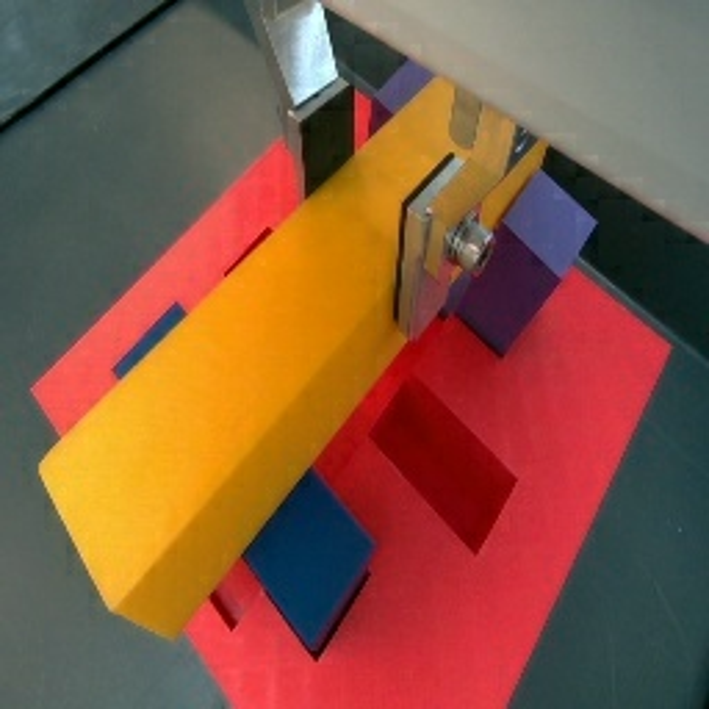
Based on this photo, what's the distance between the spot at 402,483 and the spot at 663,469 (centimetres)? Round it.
17

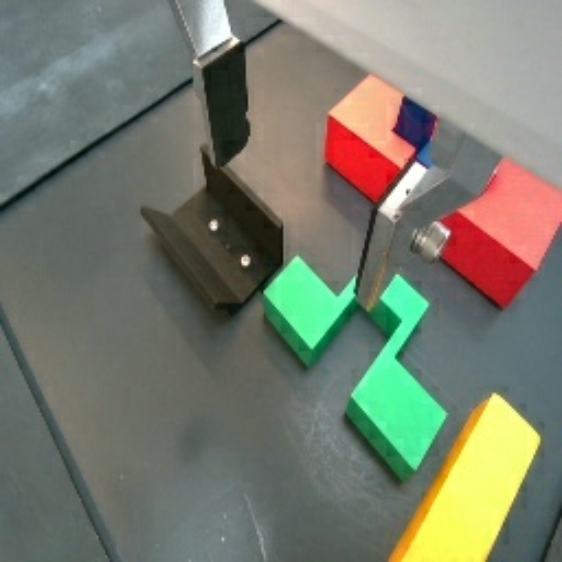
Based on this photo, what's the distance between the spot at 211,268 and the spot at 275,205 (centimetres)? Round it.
10

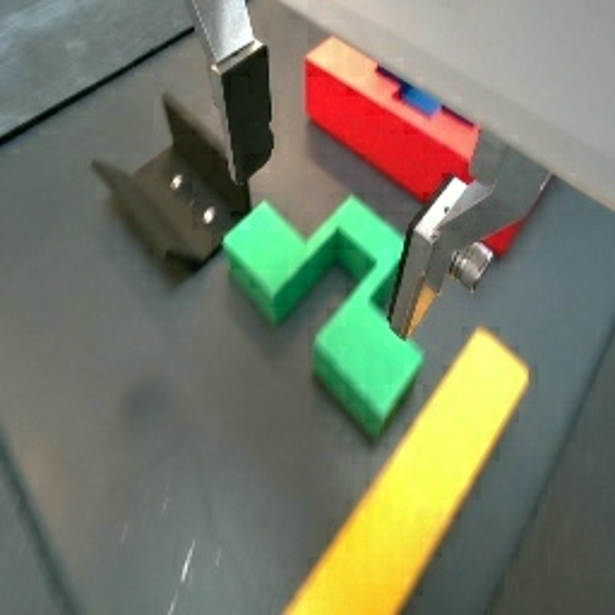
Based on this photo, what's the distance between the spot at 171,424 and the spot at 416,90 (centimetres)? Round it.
31

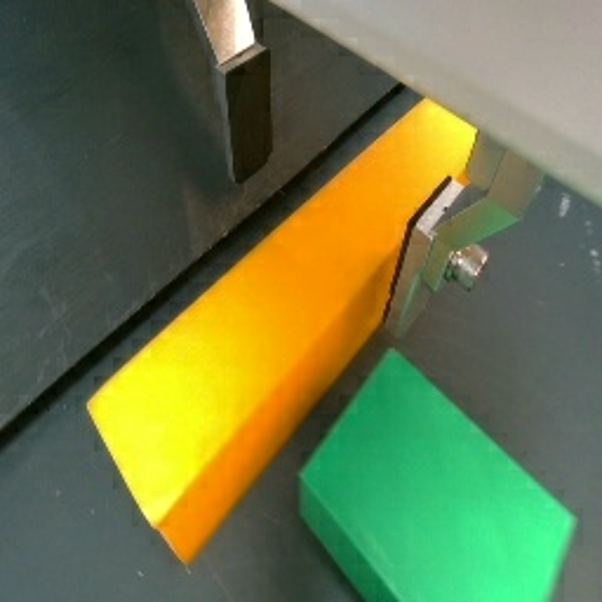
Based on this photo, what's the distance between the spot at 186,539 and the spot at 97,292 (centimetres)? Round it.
8

